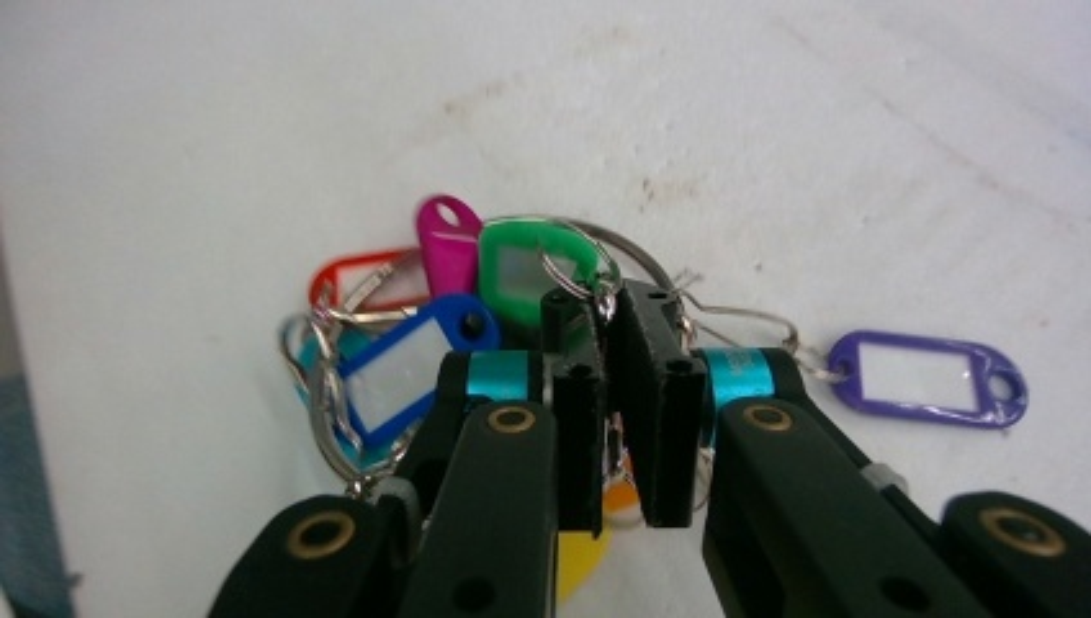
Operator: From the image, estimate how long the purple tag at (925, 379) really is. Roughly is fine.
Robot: 5 centimeters.
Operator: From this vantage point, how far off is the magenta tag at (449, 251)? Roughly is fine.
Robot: 14 centimeters.
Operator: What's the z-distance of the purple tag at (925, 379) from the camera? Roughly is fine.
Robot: 14 centimeters.
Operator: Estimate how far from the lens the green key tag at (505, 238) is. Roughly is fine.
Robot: 12 centimeters.
